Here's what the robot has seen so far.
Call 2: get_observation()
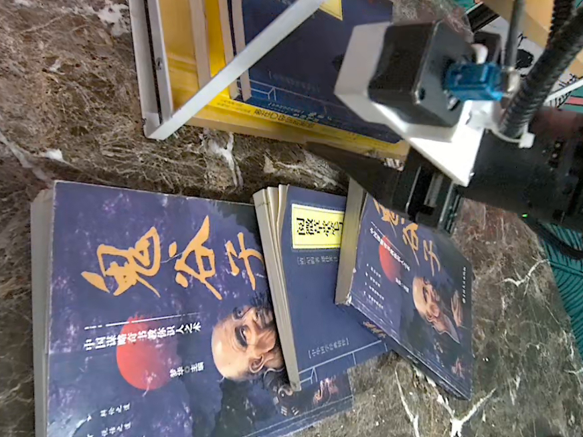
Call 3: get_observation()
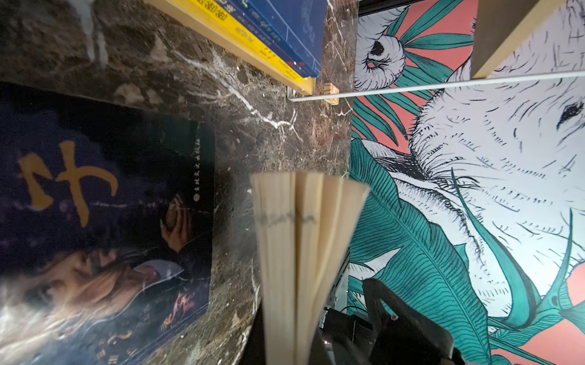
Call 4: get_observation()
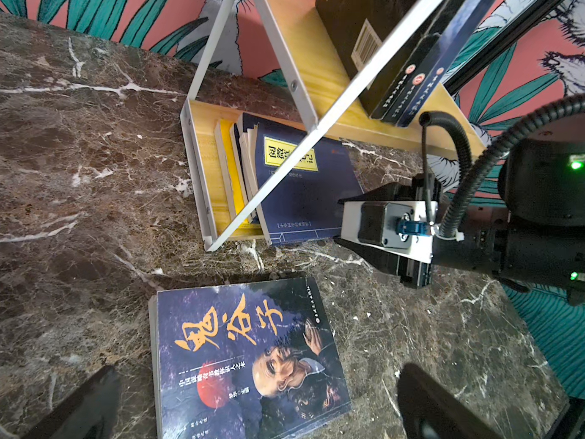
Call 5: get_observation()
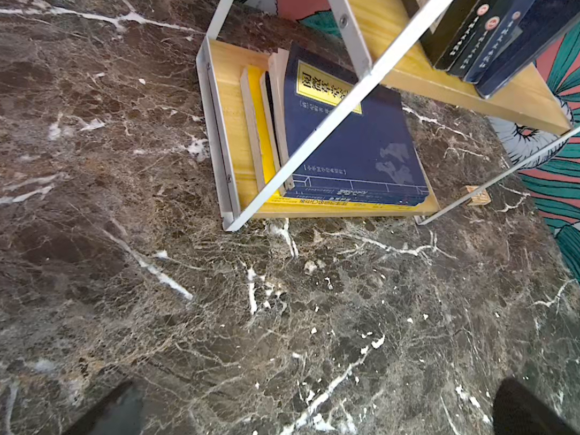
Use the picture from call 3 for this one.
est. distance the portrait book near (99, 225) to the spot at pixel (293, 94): 26.6 cm
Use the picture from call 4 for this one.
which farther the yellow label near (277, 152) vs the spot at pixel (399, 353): the spot at pixel (399, 353)
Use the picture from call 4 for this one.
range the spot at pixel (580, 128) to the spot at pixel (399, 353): 33.3 cm
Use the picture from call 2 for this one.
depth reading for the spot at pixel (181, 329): 26.7 cm
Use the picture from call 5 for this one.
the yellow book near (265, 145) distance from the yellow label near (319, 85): 8.0 cm
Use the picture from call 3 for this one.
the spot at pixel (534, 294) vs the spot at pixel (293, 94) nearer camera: the spot at pixel (293, 94)
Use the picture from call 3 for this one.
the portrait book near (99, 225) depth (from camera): 10.4 cm
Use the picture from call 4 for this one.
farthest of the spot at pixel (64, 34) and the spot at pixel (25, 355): the spot at pixel (64, 34)
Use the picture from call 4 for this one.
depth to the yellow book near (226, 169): 34.3 cm
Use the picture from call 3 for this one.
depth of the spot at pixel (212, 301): 20.3 cm
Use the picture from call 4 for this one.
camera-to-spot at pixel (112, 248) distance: 27.2 cm
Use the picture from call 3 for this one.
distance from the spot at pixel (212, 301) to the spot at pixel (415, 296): 72.4 cm
